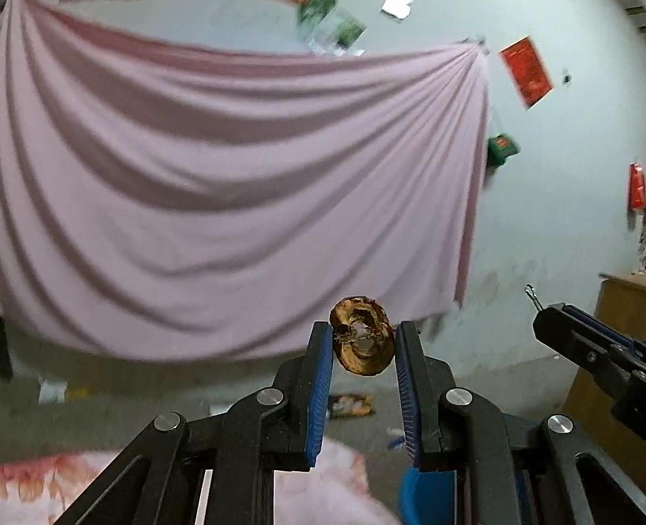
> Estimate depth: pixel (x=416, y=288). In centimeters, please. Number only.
119.2
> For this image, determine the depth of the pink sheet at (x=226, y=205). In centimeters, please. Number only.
95.8
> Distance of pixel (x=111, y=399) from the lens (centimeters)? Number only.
97.7
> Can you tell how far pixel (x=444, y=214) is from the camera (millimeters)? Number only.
1172
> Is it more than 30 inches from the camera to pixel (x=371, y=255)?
Yes.
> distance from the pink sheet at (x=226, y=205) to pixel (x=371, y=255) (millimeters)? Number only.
491
